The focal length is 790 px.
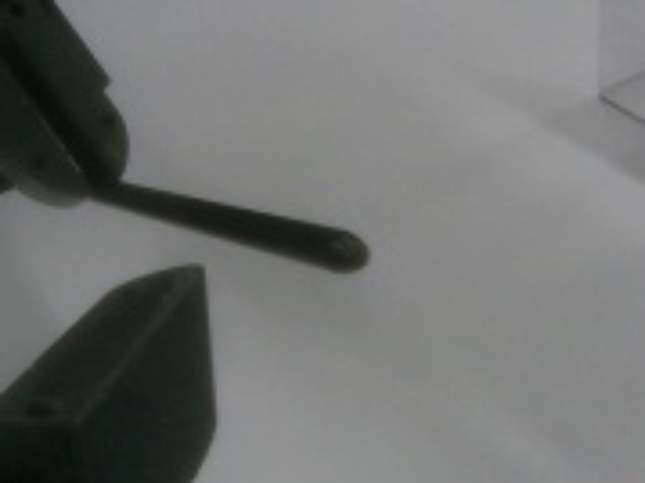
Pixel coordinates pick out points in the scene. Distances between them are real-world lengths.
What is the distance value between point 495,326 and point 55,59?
0.144 meters

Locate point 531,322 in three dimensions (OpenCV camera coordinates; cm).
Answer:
(6.5, 2.5, 23.6)

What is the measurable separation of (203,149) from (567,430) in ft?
0.676

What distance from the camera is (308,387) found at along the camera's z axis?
234mm

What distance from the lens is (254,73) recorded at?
39.6 centimetres

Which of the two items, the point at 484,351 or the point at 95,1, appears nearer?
the point at 484,351

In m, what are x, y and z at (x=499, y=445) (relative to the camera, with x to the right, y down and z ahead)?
(0.048, 0.055, 0.205)

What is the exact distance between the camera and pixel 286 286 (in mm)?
271

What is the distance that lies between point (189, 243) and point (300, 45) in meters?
0.159

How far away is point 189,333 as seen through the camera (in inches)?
3.56

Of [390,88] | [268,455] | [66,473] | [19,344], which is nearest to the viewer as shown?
[66,473]

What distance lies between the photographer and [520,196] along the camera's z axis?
0.285m

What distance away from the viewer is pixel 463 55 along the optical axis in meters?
0.377

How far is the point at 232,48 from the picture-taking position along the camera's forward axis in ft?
1.380

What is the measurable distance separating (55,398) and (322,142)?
275 mm

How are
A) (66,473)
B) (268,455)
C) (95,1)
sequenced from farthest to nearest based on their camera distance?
(95,1), (268,455), (66,473)

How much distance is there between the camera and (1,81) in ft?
0.527

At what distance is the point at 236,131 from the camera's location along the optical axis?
356 mm

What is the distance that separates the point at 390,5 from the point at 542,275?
232mm

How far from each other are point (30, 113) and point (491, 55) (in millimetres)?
259

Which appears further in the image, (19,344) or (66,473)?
(19,344)

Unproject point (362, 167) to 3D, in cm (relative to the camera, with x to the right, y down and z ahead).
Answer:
(1.7, -3.0, 31.8)
